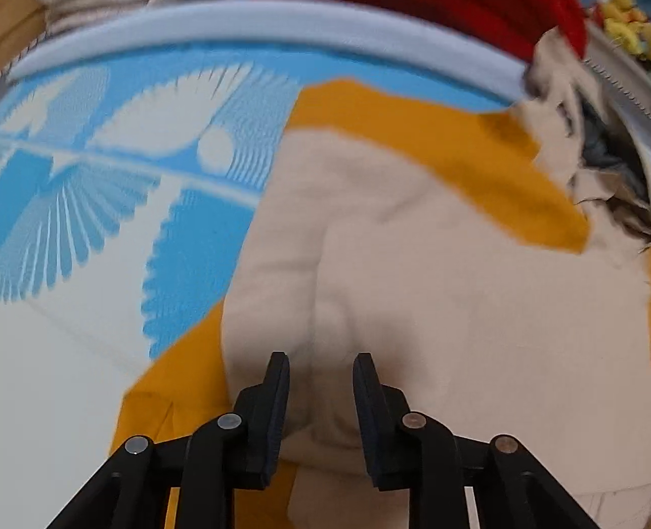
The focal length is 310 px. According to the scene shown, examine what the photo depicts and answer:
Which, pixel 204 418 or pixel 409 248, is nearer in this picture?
pixel 204 418

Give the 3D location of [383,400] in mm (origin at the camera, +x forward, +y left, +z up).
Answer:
(87, -18, -41)

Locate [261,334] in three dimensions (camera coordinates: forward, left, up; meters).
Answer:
(0.136, 0.029, -0.031)

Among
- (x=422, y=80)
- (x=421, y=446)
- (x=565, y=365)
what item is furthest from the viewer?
(x=422, y=80)

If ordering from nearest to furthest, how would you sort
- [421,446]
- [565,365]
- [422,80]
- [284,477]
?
[421,446], [284,477], [565,365], [422,80]

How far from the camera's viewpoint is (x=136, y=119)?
0.752 ft

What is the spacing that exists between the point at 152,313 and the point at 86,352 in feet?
0.18

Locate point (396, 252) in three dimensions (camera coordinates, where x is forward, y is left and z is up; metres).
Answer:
(0.157, -0.036, 0.006)

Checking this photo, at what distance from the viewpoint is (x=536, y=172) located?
0.601 feet

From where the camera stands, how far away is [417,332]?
141mm

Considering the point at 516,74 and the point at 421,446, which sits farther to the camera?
the point at 516,74

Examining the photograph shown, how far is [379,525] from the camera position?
11.0cm

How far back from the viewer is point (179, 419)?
124 mm

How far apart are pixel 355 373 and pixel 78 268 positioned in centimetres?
19.3

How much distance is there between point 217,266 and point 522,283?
0.19 metres

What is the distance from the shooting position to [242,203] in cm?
19.6

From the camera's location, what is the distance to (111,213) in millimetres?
185

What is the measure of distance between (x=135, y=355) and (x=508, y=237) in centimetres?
23.5

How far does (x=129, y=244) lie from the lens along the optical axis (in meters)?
0.18

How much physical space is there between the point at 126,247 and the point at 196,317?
0.241 ft

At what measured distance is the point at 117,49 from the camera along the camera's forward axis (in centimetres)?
28.8

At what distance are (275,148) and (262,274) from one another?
0.12 metres

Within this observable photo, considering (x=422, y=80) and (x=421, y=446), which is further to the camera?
(x=422, y=80)
